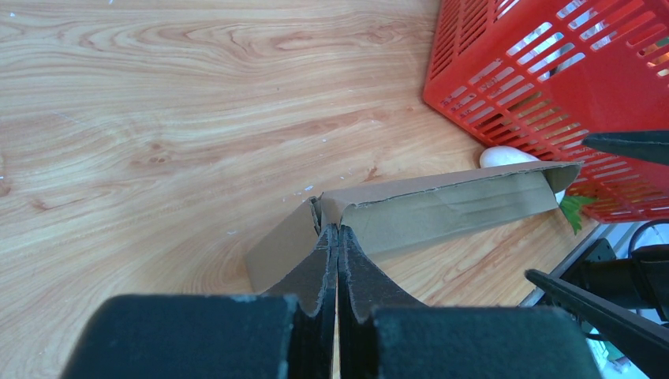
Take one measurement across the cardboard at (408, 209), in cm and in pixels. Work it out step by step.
Real span ≈ 24.2 cm
Endpoints: (248, 253), (579, 164)
Apparent span = √((579 − 248)² + (253 − 164)²) = 343 px
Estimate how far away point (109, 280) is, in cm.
21.5
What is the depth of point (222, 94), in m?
0.29
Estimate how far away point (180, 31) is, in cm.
29.2
